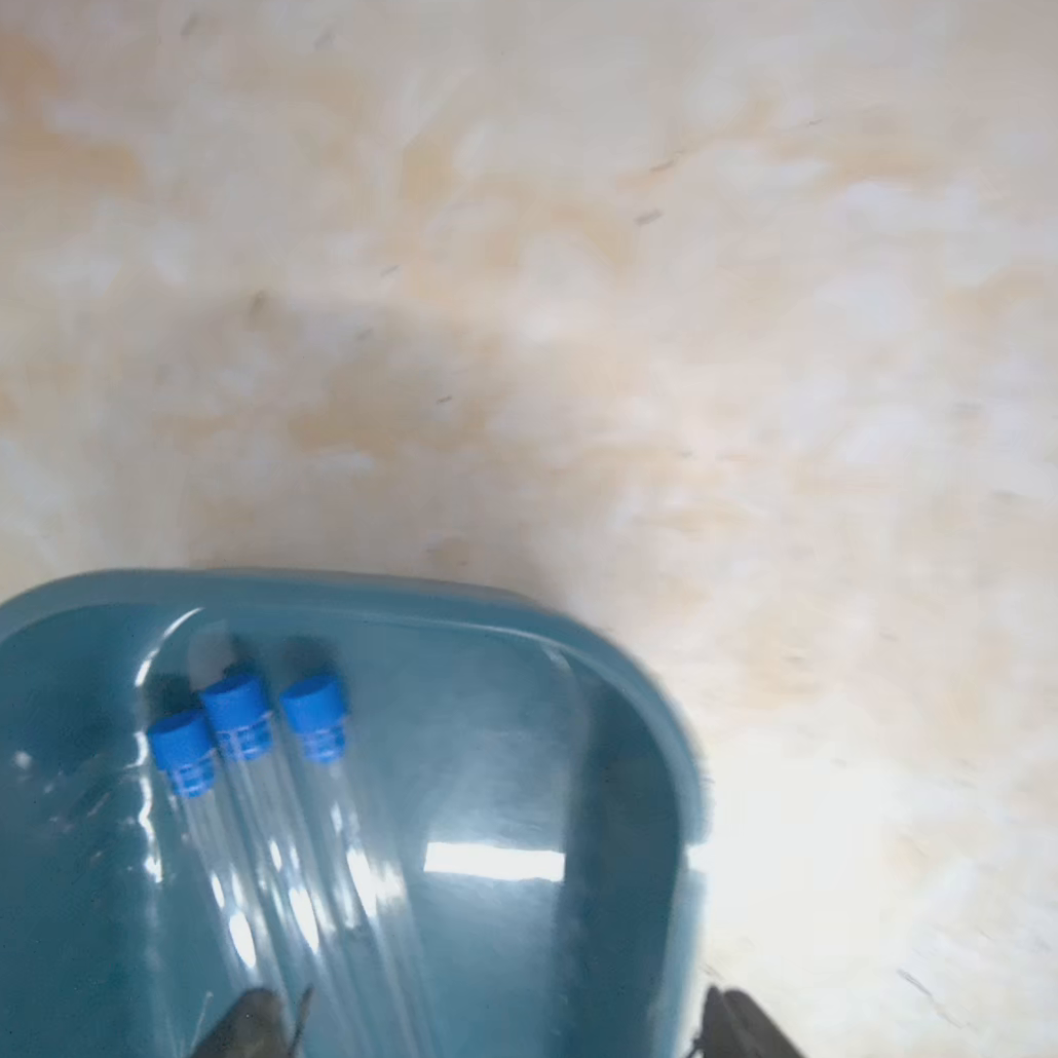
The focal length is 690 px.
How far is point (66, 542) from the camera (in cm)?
18.5
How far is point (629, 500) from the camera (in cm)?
18.5
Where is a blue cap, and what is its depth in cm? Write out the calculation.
Position in the image: (181, 737)
Edges: (170, 716), (200, 793)
Span in the image = √((200 − 170)² + (793 − 716)²) = 83 px
Actual span ≈ 2.3 cm
Distance from the camera = focal length × actual span ÷ span in the image = 690 × 2.3 ÷ 83 = 19.1 cm
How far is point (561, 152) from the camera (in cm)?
16.3
